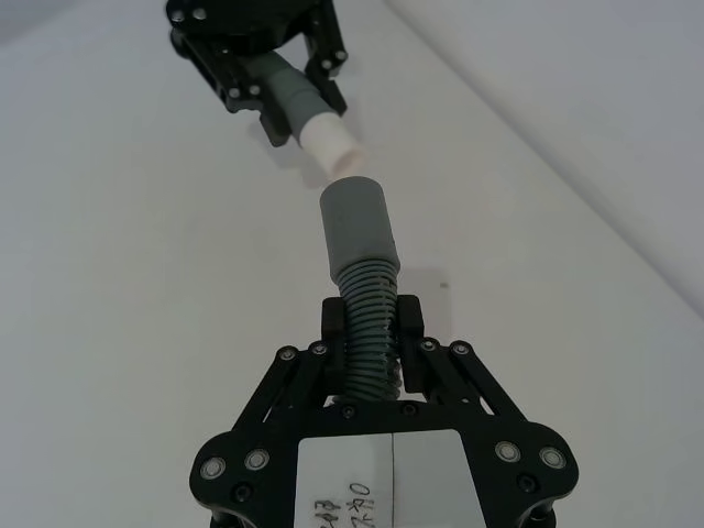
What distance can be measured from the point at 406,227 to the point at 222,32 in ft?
0.642

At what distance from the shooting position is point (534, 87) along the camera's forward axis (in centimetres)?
37.0

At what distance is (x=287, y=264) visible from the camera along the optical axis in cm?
32.0

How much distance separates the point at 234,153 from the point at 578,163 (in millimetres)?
294

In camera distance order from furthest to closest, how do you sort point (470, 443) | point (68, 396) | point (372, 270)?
point (68, 396) > point (372, 270) > point (470, 443)

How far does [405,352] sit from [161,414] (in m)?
0.183

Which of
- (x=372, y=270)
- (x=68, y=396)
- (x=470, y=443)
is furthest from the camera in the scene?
(x=68, y=396)

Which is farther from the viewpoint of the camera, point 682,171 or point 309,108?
point 682,171

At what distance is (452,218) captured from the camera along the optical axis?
0.353 m

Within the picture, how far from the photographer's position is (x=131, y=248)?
0.322 meters

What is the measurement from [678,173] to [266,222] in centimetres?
30.7

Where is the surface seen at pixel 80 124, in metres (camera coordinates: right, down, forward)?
(-0.245, -0.125, 0.384)

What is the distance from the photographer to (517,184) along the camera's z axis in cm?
37.6

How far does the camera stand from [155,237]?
32.8cm

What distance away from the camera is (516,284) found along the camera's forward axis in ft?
1.064

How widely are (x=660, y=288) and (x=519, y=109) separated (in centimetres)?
19.1

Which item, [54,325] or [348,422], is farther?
[54,325]

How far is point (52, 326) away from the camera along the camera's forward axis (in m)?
0.287

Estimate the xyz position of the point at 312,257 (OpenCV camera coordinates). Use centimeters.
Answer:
(-3.1, -0.5, 32.4)

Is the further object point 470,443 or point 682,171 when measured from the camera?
point 682,171

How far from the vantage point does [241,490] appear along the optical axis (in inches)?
4.01

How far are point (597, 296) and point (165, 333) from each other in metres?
0.313

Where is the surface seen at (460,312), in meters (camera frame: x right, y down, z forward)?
(0.076, 0.035, 0.308)
